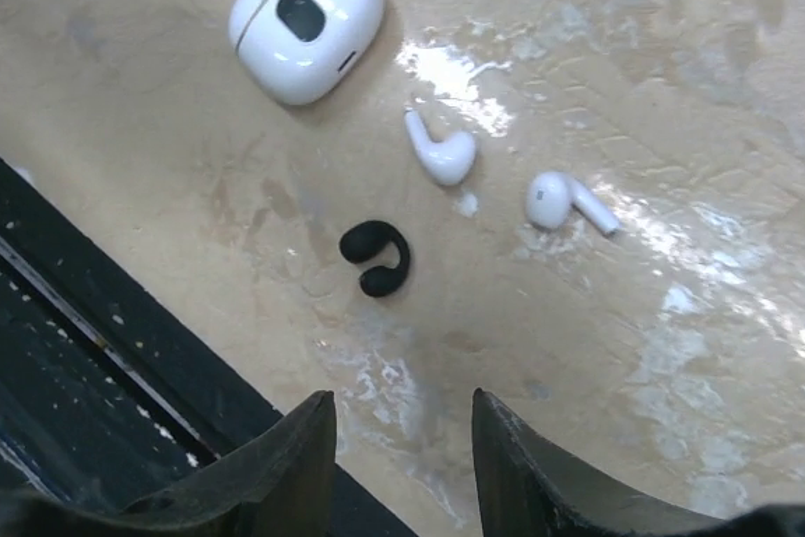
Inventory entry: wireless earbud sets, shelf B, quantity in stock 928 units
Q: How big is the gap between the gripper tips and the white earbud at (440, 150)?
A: approx. 0.087 meters
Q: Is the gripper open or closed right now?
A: It is open.
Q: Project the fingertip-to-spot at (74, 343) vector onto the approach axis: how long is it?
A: approx. 0.071 meters
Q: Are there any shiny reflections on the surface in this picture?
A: Yes, bright glare shows on parts of the glossy surface.
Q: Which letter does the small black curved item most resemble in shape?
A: C
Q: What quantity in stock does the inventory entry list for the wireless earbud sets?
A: 928 units
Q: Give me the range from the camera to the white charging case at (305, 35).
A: approx. 0.180 meters
